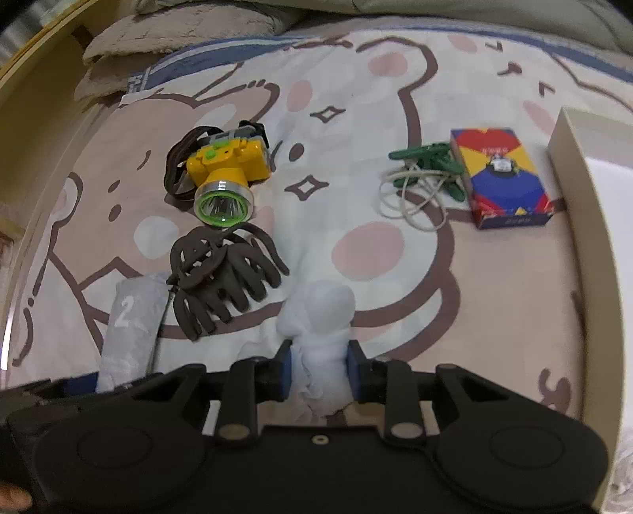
Q1. Tell me the distance from the viewpoint to the surface at column 197, row 387. Use mm. Return JSON.
A1. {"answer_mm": 77}

Q2. Measure how far the surface at column 466, row 121 and the surface at column 233, row 39 are from each other. Use mm. Return JSON.
A2. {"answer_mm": 392}

Q3. What's the distance from my viewpoint to the surface at column 233, row 39 (mm)? Return JSON.
A3. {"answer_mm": 350}

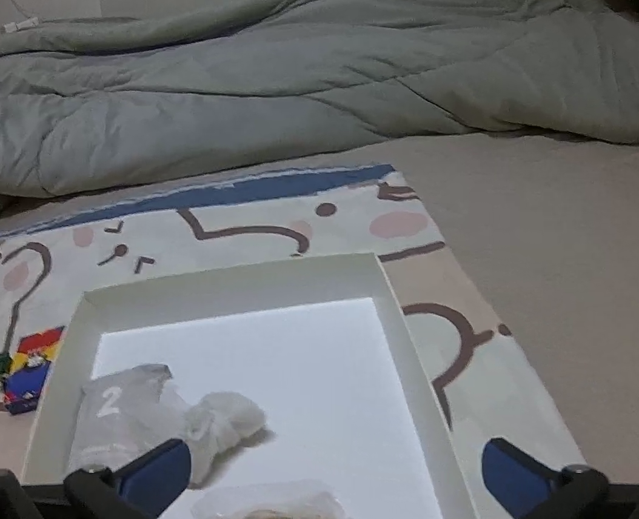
Q4. Tell me the distance from the viewpoint to the surface at column 573, row 337. Use mm. Return JSON.
A4. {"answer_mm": 368}

Q5. Measure how far the surface at column 0, row 359 and the surface at column 488, row 237 are from each other. Use mm. Return JSON.
A5. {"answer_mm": 546}

Q6. What's the distance from my viewpoint to the surface at column 476, row 483 (mm)? Return JSON.
A6. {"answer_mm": 243}

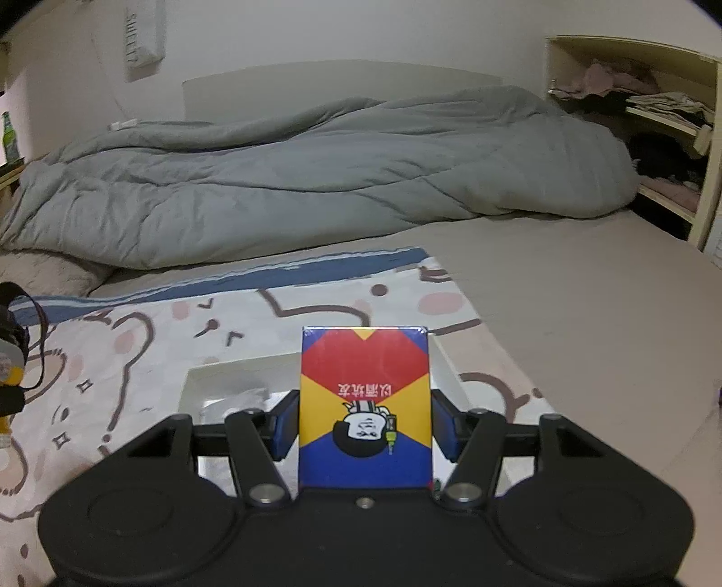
Q7. Tell me the distance from the viewpoint to the surface at column 482, row 453. Use mm. Return JSON.
A7. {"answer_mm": 70}

Q8. Measure how far the surface at column 465, row 309 and the surface at column 425, row 83 are from each other. Use mm. Return JSON.
A8. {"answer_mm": 971}

Q9. What's the distance from my viewpoint to the surface at column 525, row 118 (mm)? Return JSON.
A9. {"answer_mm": 890}

